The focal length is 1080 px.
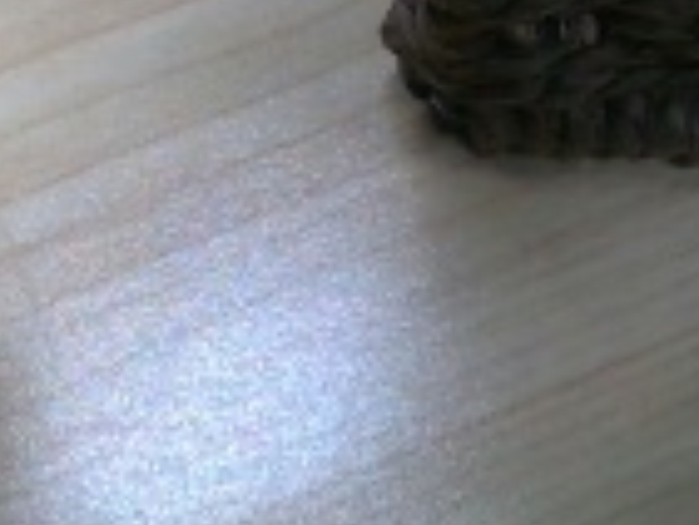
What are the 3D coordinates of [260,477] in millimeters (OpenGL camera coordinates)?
(-8, -19, -96)

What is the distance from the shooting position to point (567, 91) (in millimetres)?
101

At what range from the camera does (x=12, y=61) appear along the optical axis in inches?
4.47

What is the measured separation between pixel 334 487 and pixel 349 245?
0.024 metres

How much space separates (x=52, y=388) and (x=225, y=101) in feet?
0.110

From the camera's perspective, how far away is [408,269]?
10.3cm

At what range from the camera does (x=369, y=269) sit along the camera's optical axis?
103 mm

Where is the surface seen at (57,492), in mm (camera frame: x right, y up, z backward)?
(-26, -20, -96)

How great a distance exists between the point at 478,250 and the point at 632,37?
24 mm

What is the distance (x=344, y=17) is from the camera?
115 mm

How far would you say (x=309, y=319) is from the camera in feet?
0.333

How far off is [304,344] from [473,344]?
0.62 inches

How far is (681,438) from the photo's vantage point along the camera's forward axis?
96 mm

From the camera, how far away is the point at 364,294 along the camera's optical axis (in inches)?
4.03

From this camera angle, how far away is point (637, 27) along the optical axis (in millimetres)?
95

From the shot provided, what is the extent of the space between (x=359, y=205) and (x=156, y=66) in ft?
0.087

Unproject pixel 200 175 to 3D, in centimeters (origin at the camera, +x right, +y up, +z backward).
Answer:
(-1.5, 0.9, -10.8)

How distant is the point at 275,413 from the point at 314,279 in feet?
0.044
